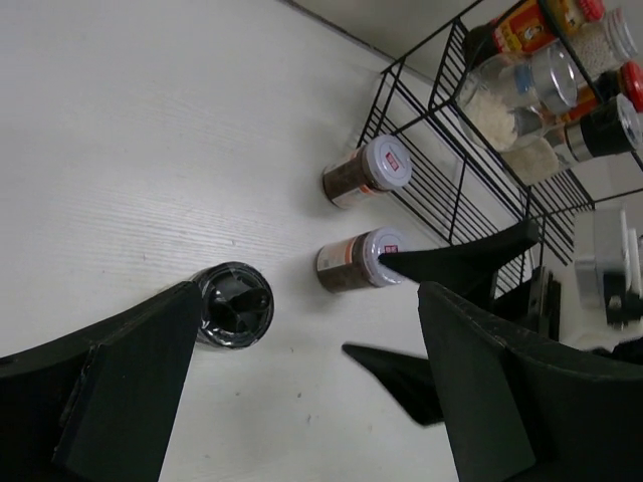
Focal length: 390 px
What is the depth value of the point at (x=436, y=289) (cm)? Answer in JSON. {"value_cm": 13.3}
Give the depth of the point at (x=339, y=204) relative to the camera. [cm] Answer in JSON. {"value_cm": 48.9}
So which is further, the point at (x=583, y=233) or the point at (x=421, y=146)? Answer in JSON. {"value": "point at (x=421, y=146)"}
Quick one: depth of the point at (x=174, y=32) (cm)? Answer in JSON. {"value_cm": 40.9}
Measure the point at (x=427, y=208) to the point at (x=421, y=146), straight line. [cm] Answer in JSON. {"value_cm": 10.8}
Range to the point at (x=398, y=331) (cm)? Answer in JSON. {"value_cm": 52.0}
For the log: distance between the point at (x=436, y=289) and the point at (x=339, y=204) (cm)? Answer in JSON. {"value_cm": 36.3}
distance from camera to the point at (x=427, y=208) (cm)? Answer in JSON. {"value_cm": 61.2}
